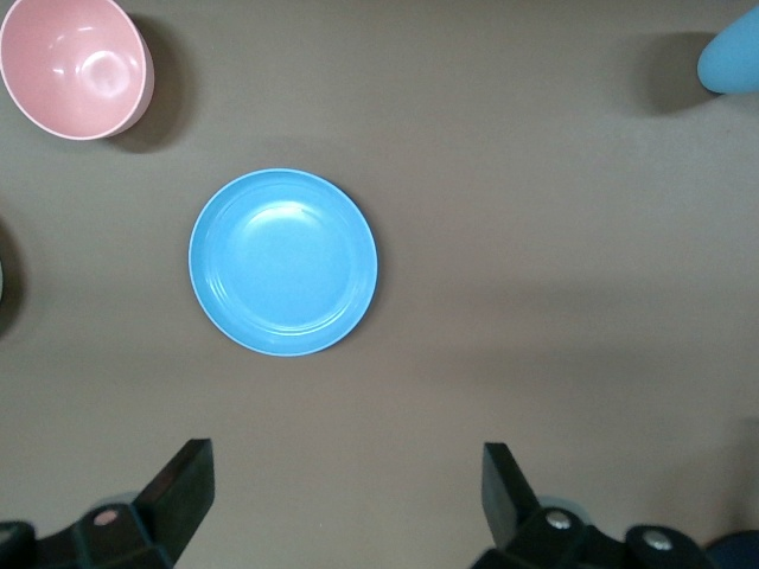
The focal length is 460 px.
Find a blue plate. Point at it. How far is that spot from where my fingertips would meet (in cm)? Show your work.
Where the fingertips would meet: at (352, 453), depth ≈ 16.4 cm
Blue plate: at (282, 251), depth ≈ 49.8 cm
Ahead = object depth − fingertip depth = 49.8 − 16.4 = 33.4 cm
Right of the fingertips ≈ -9.7 cm
Down from the fingertips ≈ -9.7 cm
Distance = √(ahead² + right² + down²) = √(33.4² + (-9.7)² + (-9.7)²) = 36.1 cm
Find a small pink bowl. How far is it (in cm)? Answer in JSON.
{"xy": [75, 56], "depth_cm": 45.4}
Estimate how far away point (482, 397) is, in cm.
52.8
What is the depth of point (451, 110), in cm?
47.1
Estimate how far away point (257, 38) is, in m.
0.462
